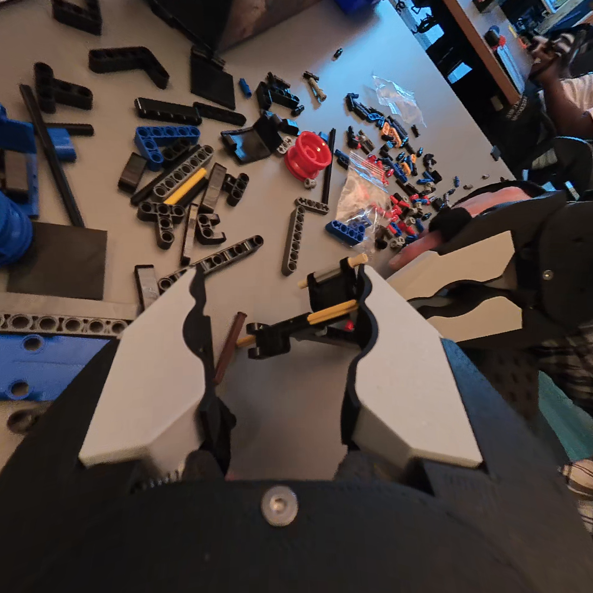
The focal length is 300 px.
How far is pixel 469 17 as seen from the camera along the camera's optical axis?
121.7 cm

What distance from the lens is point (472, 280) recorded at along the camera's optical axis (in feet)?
0.608

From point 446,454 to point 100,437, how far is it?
0.072 metres

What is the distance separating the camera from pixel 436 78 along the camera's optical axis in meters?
0.527

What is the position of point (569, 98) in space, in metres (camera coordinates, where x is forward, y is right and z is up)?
(1.430, 1.228, 0.897)

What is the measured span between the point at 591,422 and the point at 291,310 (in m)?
3.117

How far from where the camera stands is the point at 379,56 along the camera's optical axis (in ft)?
1.364

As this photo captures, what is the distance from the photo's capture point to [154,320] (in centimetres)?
9.4

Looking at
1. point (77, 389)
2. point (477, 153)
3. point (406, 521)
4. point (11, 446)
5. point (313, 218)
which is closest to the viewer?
point (406, 521)

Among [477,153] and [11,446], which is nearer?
[11,446]

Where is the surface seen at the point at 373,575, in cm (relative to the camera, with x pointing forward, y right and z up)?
(4.2, 1.1, -3.9)

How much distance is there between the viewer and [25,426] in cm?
10.0

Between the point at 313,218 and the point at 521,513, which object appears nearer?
the point at 521,513

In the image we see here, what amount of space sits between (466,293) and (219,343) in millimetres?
165

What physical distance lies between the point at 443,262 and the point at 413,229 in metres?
0.142

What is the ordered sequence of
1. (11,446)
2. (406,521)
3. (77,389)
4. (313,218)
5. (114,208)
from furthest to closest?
(313,218), (114,208), (11,446), (77,389), (406,521)

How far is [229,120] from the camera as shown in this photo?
0.689 feet

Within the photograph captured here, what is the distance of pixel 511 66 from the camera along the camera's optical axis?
4.330ft

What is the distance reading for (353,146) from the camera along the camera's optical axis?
0.966 ft

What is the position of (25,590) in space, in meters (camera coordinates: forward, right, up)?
(0.039, -0.037, -0.040)

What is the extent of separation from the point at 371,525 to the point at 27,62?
0.774ft

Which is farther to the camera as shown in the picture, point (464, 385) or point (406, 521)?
point (464, 385)

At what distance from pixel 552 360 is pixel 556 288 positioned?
197mm
